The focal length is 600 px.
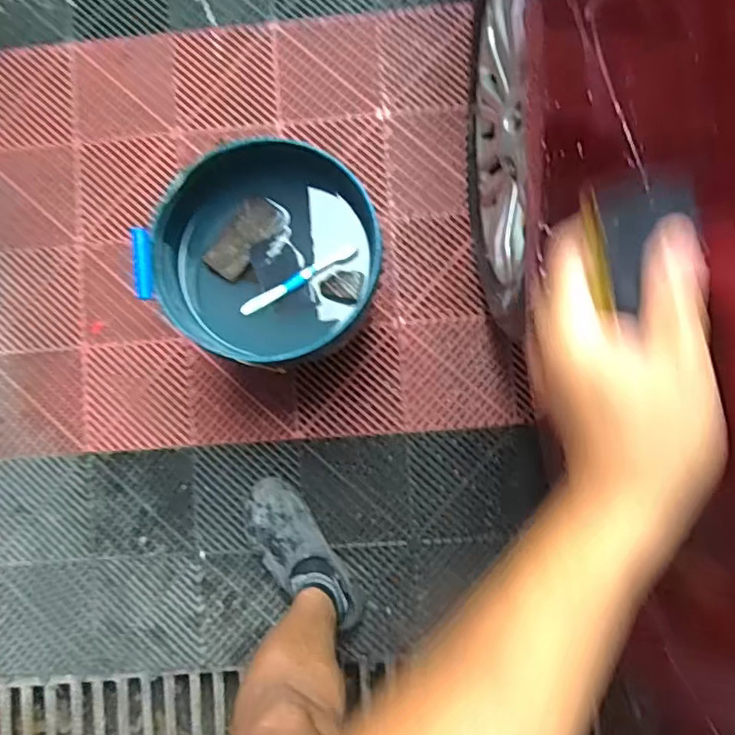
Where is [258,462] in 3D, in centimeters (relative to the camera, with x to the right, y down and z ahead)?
(-20.2, 17.6, 111.9)

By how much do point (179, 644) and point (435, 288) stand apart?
82.0 centimetres

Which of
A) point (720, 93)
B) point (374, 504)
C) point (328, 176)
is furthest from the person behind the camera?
point (374, 504)

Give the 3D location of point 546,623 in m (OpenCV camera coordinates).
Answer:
(0.082, 0.117, 0.276)

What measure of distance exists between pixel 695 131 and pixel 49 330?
1.185 meters

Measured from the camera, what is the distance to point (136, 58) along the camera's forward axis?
1208 millimetres

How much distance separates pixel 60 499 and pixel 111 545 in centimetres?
13.1

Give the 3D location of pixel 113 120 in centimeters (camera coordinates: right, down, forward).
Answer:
(-50.4, -49.2, 119.5)

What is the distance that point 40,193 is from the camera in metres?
1.202

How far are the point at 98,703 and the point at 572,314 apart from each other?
127.4 centimetres

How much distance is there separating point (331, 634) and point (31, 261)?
3.016ft

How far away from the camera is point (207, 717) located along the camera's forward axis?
3.758 ft

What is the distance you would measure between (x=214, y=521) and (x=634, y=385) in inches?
38.74

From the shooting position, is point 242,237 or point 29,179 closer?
point 242,237

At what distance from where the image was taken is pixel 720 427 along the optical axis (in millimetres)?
273

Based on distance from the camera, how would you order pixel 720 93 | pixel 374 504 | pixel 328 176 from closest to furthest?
pixel 720 93, pixel 328 176, pixel 374 504

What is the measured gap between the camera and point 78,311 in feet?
3.821

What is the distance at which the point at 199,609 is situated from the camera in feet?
3.660

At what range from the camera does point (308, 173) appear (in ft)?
2.774

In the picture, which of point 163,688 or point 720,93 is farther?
point 163,688

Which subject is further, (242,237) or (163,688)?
(163,688)

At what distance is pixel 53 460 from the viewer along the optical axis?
114.4 centimetres

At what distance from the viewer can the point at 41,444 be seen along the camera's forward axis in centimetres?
114.4
